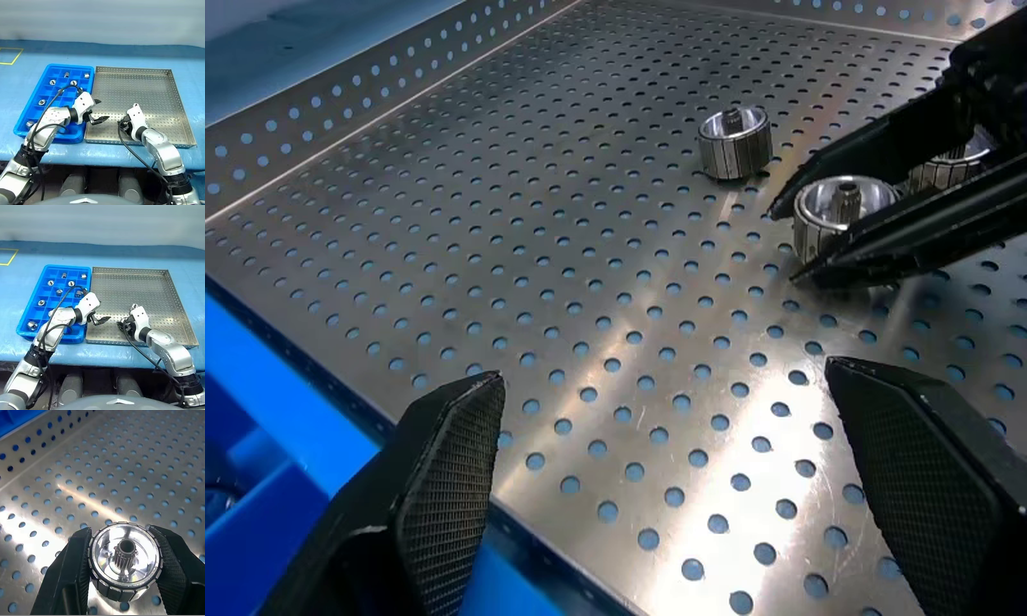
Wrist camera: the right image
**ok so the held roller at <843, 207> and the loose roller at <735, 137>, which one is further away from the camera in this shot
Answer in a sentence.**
Of the held roller at <843, 207> and the loose roller at <735, 137>, the one sitting further away is the loose roller.

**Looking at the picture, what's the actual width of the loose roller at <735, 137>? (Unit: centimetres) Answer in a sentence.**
To grasp the loose roller at <735, 137>, the gripper must open about 3.6 cm.

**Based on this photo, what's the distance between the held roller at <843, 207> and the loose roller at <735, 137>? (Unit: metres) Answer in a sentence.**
A straight line from the held roller at <843, 207> to the loose roller at <735, 137> would be 0.081 m long.

